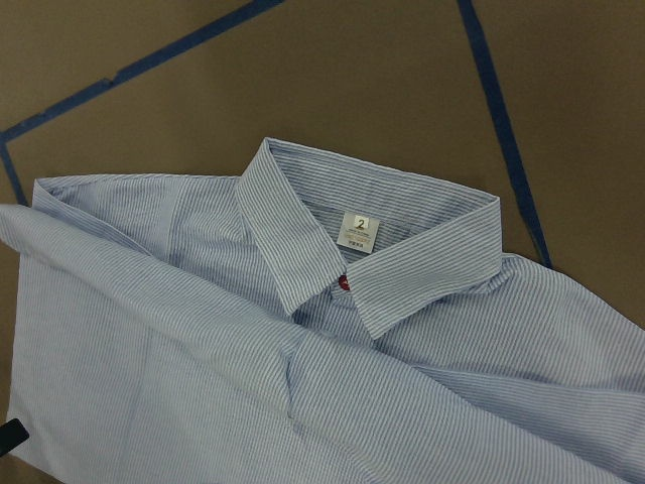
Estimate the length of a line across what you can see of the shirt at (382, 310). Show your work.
Real size ≈ 46.7 cm
Opposite edges: (17, 310), (615, 310)
Apparent size = 615 - 17 = 598 px
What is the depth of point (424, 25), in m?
0.298
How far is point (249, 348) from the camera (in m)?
0.321
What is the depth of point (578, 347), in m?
0.295
